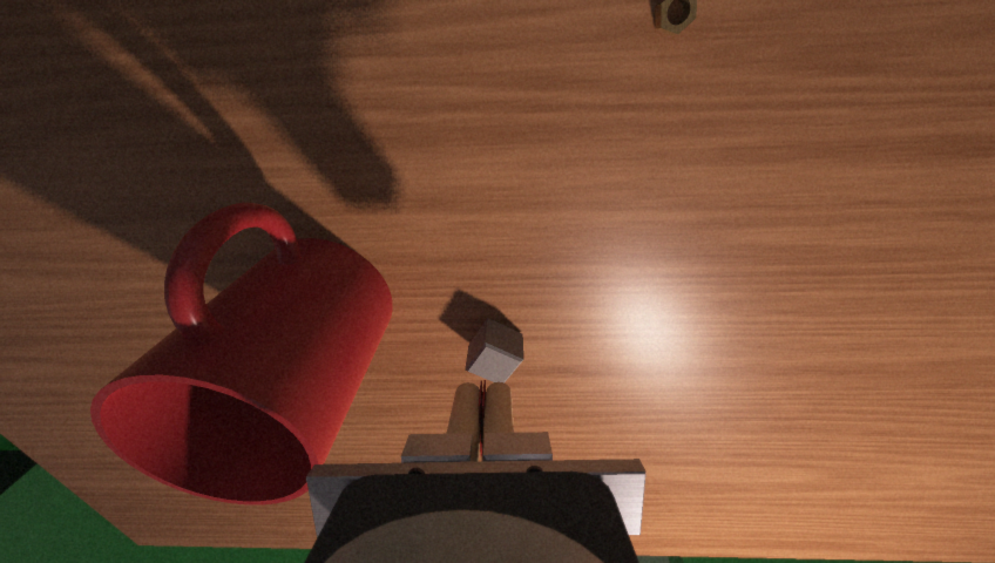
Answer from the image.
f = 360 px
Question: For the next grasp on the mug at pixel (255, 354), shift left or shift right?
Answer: Left

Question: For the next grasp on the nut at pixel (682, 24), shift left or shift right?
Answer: Right

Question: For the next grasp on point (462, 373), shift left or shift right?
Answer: Left

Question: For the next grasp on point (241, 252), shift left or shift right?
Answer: Left

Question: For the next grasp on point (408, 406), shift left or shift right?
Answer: Left

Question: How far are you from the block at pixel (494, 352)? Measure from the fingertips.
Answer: Roughly 4.8 cm

